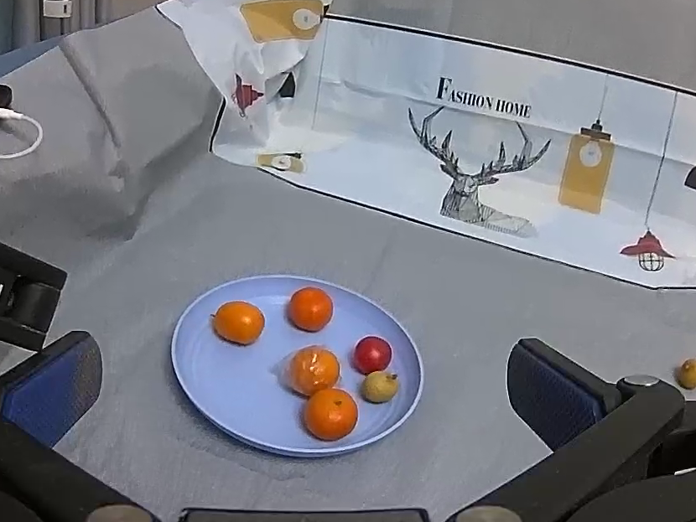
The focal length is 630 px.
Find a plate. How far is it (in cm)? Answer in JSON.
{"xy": [220, 402], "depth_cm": 43.9}
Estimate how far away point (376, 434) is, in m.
0.424
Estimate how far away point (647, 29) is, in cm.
68.5
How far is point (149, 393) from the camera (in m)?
0.438
